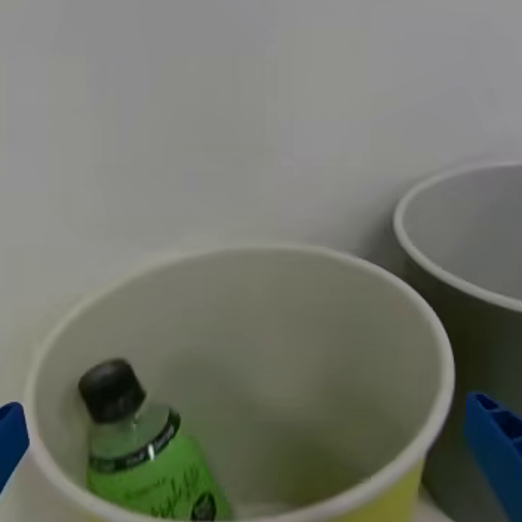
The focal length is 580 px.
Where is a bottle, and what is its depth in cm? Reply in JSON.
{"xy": [137, 451], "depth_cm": 30.3}
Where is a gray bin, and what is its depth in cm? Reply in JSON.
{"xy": [519, 281], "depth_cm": 48.0}
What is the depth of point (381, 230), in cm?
44.7
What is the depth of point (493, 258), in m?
0.474
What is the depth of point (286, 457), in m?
0.435
